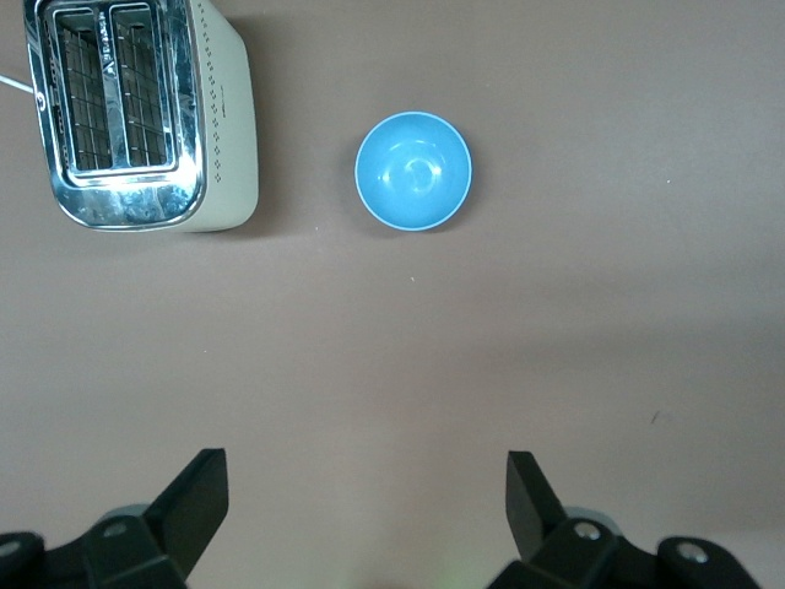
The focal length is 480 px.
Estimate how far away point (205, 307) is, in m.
0.625
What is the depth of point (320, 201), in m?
0.602
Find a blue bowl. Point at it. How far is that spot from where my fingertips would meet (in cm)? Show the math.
Where the fingertips would meet: at (366, 479), depth: about 16.4 cm
Blue bowl: at (412, 168), depth: about 57.8 cm
Forward = object depth - fingertip depth = 57.8 - 16.4 = 41.4 cm
Right of the fingertips: about 3.0 cm
Down from the fingertips: about -22.2 cm
Straight-line distance = sqrt(forward^2 + right^2 + down^2) = sqrt(41.4^2 + 3.0^2 + (-22.2)^2) = 47.1 cm
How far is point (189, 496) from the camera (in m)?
0.123
